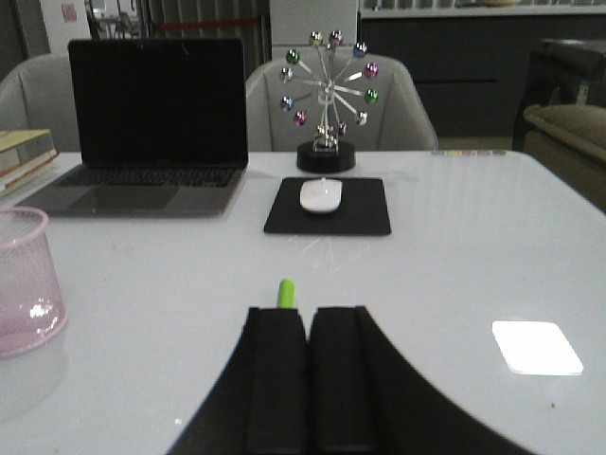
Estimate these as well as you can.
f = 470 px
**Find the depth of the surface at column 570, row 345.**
about 39.2 cm

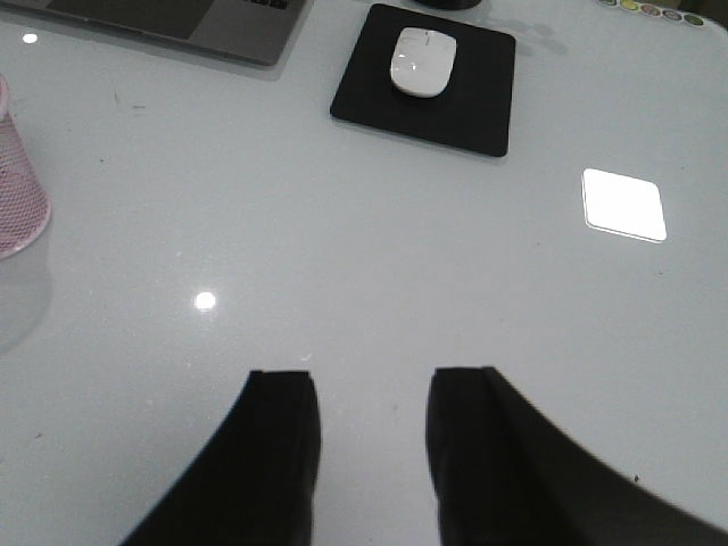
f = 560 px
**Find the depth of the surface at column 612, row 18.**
about 68.1 cm

